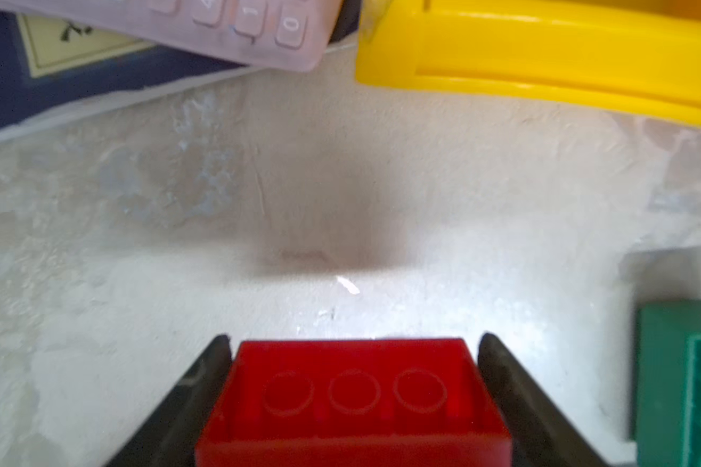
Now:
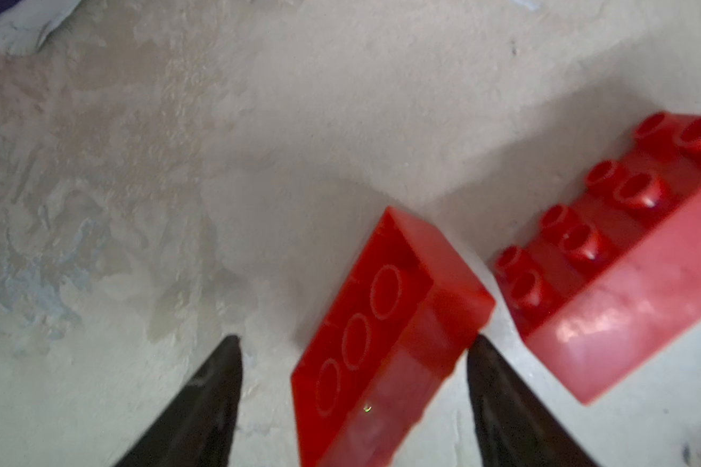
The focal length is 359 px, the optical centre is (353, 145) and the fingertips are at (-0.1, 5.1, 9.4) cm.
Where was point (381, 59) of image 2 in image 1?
[232, 293]
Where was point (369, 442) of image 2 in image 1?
out of view
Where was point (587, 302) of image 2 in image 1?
out of view
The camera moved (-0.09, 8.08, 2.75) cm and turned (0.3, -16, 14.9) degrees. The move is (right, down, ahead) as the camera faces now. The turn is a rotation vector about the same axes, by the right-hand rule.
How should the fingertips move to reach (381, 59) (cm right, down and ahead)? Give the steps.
Match in image 1: (232, 293)
Lens distortion: small
Corrected for the turn = (232, 293) rotated by (-0.3, 16, -14.9) degrees = (375, 302)
Shift in y = 302 - 59 = 243 px
Pixels from centre = 302 - 145 = 157 px
Depth = (focal length * move down - pixels from centre * move ahead) / shift = (359 * 8.08 - 157 * 2.75) / 243 = (2900.72 - 431.75) / 243 = 2468.97 / 243 = 10.2 cm
Right of the camera = (x - centre x) * depth / focal length = (381 - 353) * 10.2 / 359 = 0.8 cm
Down from the camera = (y - centre y) * depth / focal length = (59 - 145) * 10.2 / 359 = -2.4 cm
From the fingertips = (right, down, depth) - fingertips = (0.8, -2.4, 10.2) - (-0.1, 5.1, 9.4) = (0.9, -7.5, 0.8) cm
Would the fingertips close on that exact spot? no
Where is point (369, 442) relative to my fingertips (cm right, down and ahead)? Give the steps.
Match in image 1: out of view, so can't triangulate
Depth ~ 8.6 cm
Right of the camera ~ 0.4 cm
Down from the camera ~ 6.6 cm
From the fingertips = (right, down, depth) - fingertips = (0.4, 6.6, 8.6) - (-0.1, 5.1, 9.4) = (0.5, 1.5, -0.8) cm
Would the fingertips close on that exact spot? maybe
